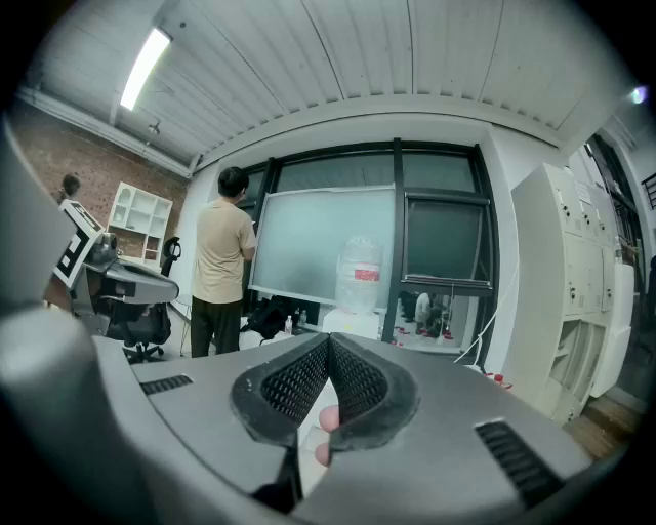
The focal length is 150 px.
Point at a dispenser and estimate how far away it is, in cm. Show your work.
Location: (357, 321)
Endpoints: (324, 318), (378, 326)
Size in pixels = sqrt((378 - 324)^2 + (326 - 318)^2) = 55 px
True size: about 29.1 cm
Distance from the camera = focal length * true size / size in pixels = 150 * 29.1 / 55 = 79.4 cm
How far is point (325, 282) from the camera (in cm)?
155.4
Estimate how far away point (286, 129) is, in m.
1.56
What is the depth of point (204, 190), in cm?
213.3
